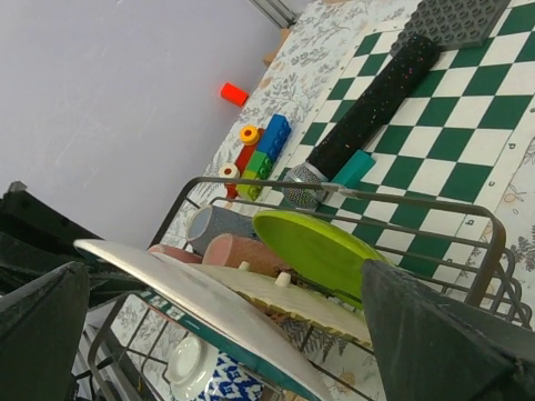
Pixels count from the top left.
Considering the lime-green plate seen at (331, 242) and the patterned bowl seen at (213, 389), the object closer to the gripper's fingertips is the lime-green plate.
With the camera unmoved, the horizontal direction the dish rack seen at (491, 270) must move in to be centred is left.
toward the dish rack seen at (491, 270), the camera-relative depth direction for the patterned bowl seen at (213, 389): closer
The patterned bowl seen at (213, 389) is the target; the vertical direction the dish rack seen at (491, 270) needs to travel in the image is down.
